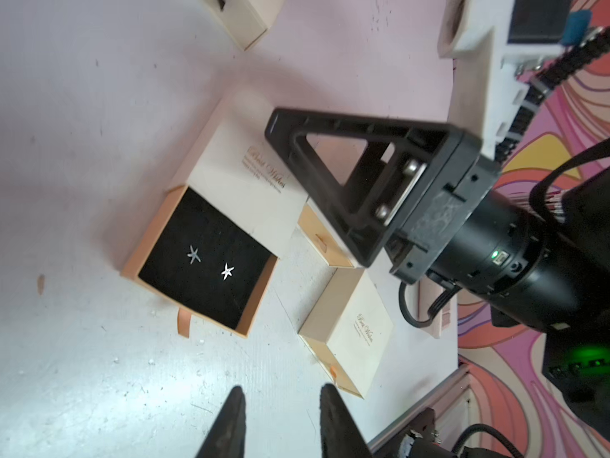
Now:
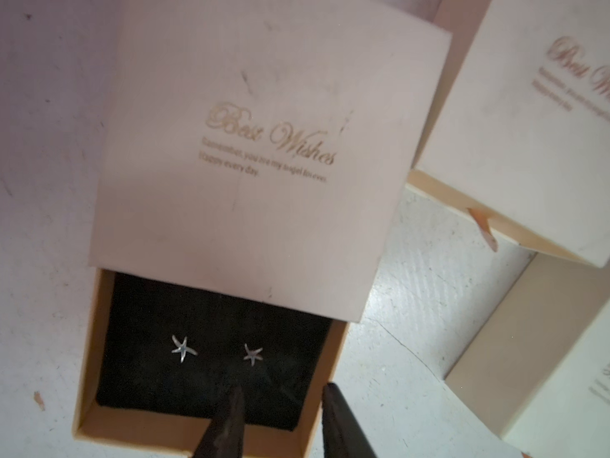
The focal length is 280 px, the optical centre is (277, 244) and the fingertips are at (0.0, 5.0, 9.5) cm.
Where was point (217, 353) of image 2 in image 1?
[209, 265]
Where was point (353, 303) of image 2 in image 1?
[281, 251]
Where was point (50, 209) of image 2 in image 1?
[122, 152]
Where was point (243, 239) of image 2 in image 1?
[248, 202]
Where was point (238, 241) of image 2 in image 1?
[246, 202]
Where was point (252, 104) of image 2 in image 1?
[263, 152]
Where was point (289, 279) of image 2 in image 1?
[260, 229]
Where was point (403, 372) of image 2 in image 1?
[280, 323]
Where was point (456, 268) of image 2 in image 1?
[307, 270]
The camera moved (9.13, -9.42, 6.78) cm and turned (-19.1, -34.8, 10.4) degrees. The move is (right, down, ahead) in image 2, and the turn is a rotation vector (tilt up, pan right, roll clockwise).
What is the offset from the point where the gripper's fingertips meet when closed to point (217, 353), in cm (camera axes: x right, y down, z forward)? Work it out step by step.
Match in image 1: (209, 265)
Lens distortion: small
Corrected for the turn = (209, 265) rotated by (19.1, 34.8, -10.4) degrees = (383, 162)
Shift in y = 162 − 353 = -191 px
Pixels from centre = 162 − 244 = -82 px
Depth = (focal length × move down − pixels from centre × move ahead) ÷ shift = (280 × (-9.42) − (-82) × 6.78) ÷ (-191) = (-2637.6 − (-555.96)) ÷ (-191) = -2081.64 ÷ (-191) = 10.9 cm
Right of the camera ≈ -2.3 cm
Down from the camera ≈ 4.0 cm
Offset = (right, down, depth) − fingertips = (-2.3, 4.0, 10.9) − (0.0, 5.0, 9.5) = (-2.3, -1.0, 1.4) cm
If I closed now, would that point be between the fingertips? no
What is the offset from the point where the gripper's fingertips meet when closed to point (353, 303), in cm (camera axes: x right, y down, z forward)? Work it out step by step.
Match in image 1: (281, 251)
Lens distortion: small
Corrected for the turn = (281, 251) rotated by (19.1, 34.8, -10.4) degrees = (476, 121)
Shift in y = 121 − 303 = -182 px
Pixels from centre = 121 − 244 = -123 px
Depth = (focal length × move down − pixels from centre × move ahead) ÷ shift = (280 × (-9.42) − (-123) × 6.78) ÷ (-182) = (-2637.6 − (-833.94)) ÷ (-182) = -1803.66 ÷ (-182) = 9.9 cm
Right of the camera ≈ 2.7 cm
Down from the camera ≈ 1.9 cm
Offset = (right, down, depth) − fingertips = (2.7, 1.9, 9.9) − (0.0, 5.0, 9.5) = (2.7, -3.1, 0.4) cm
If I closed now, would that point be between the fingertips? no
